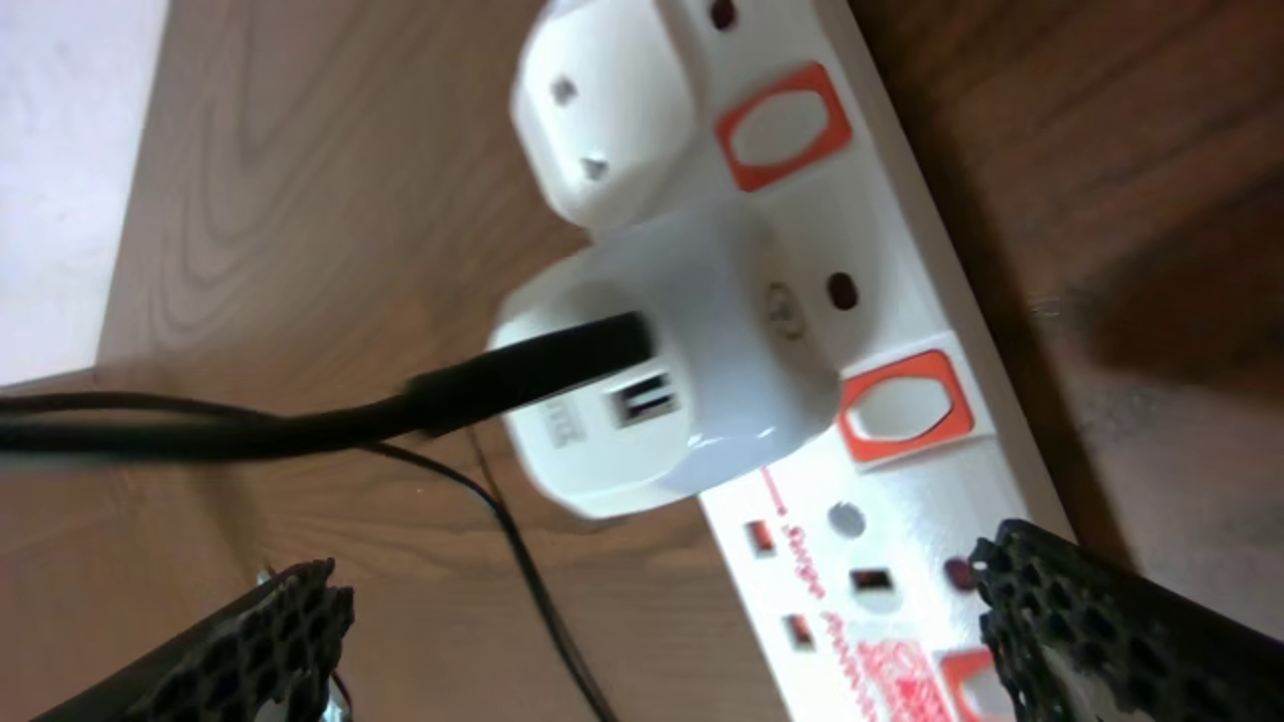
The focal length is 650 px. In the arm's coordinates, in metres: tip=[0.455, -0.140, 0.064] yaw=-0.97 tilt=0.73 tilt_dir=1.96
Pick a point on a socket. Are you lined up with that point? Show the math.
Socket: at (943, 524)
Going straight down, the gripper lands at: (797, 482)
Offset right in the image ≈ 0.027 m
Offset up in the image ≈ 0.000 m
Image right, in the arm's axes = (cos(yaw), sin(yaw)) = (cos(-0.97), sin(-0.97)) = (0.565, -0.825)
Image up, in the arm's axes = (-sin(yaw), cos(yaw)) = (0.825, 0.565)
Move = offset right × image right + offset up × image up = 0.027 × (0.565, -0.825) + 0.000 × (0.825, 0.565) = (0.015, -0.022) m
Goal = tip + move = (0.455, -0.140) + (0.015, -0.022) = (0.470, -0.162) m
Distance to move = √(0.015² + (-0.022)²) = 0.027 m
Lined up (within 0.02 m)? 0.027 ≥ 0.02, so no
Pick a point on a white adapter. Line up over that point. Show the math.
White adapter: at (643, 382)
Going straight down, the gripper lands at: (797, 482)
Offset right in the image ≈ -0.012 m
Offset up in the image ≈ 0.027 m
Image right, in the arm's axes = (cos(yaw), sin(yaw)) = (cos(-0.97), sin(-0.97)) = (0.565, -0.825)
Image up, in the arm's axes = (-sin(yaw), cos(yaw)) = (0.825, 0.565)
Move = offset right × image right + offset up × image up = -0.012 × (0.565, -0.825) + 0.027 × (0.825, 0.565) = (0.015, 0.025) m
Goal = tip + move = (0.455, -0.140) + (0.015, 0.025) = (0.470, -0.115) m
Distance to move = √(0.015² + 0.025²) = 0.029 m
Lined up to begin with (within 0.02 m)? 0.029 ≥ 0.02, so no
